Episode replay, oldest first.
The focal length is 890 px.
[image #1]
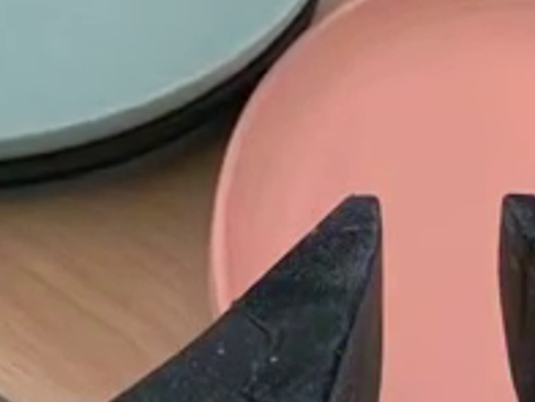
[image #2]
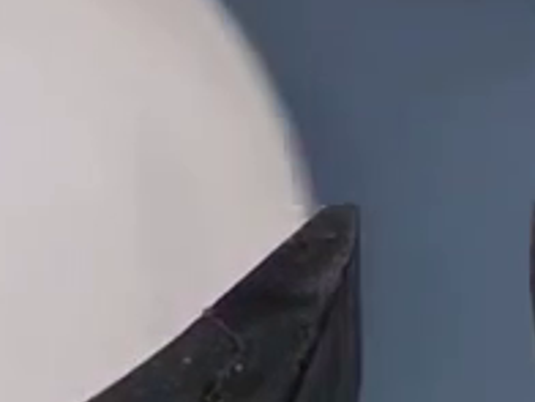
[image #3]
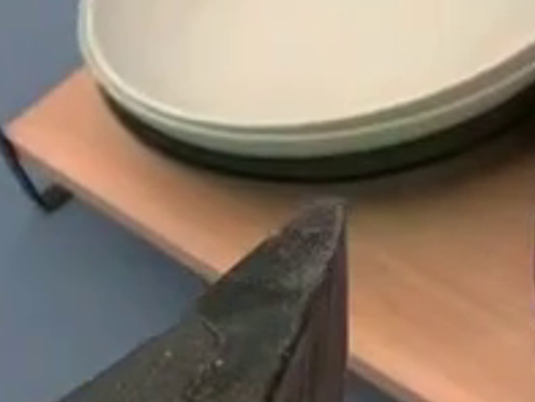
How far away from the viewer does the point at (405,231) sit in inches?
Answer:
11.5
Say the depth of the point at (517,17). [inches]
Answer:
11.6
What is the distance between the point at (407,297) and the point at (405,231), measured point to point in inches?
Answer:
1.0
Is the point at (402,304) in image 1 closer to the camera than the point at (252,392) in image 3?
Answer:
No
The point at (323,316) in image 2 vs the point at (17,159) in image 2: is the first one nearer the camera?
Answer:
Yes
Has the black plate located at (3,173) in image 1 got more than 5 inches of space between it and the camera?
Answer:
Yes
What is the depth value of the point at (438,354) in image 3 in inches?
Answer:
10.3
